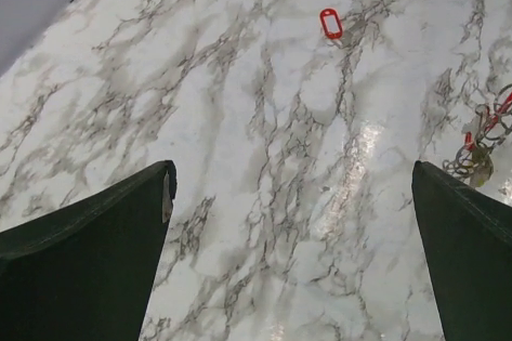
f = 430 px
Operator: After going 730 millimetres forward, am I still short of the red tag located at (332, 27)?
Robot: No
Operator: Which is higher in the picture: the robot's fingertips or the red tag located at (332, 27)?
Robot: In the picture, the red tag located at (332, 27) appears higher than the robot's fingertips.
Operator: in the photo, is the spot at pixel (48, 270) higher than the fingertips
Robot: No.
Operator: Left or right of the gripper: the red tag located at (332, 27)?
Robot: Right, judging by the image.
